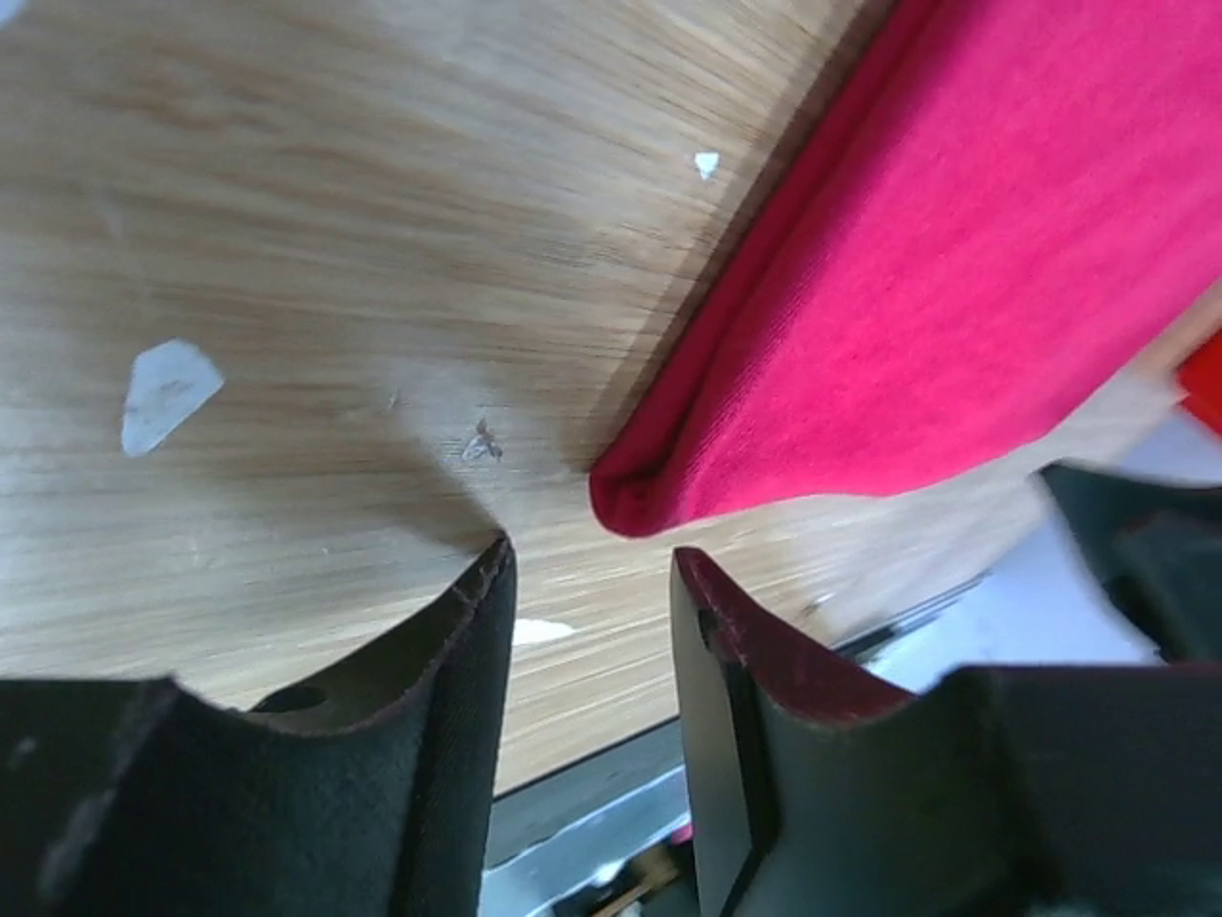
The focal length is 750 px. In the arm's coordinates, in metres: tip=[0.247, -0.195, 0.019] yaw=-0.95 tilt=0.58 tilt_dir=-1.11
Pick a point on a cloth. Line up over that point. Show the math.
Cloth: pixel (995, 218)
Going straight down, the gripper lands at: (567, 515)
Offset right in the picture ~ 0.081 m
Offset up in the picture ~ 0.050 m
Picture right, in the arm's axes = (cos(yaw), sin(yaw)) = (cos(-0.95), sin(-0.95)) = (0.582, -0.813)
Picture up, in the arm's axes = (-sin(yaw), cos(yaw)) = (0.813, 0.582)
Move = offset right * picture right + offset up * picture up = 0.081 * (0.582, -0.813) + 0.050 * (0.813, 0.582) = (0.088, -0.037) m
Target = tip + move = (0.247, -0.195) + (0.088, -0.037) = (0.335, -0.232) m
Length of the move = sqrt(0.088**2 + (-0.037)**2) = 0.095 m
Lined up before moving (within 0.02 m)? 0.095 >= 0.02, so no
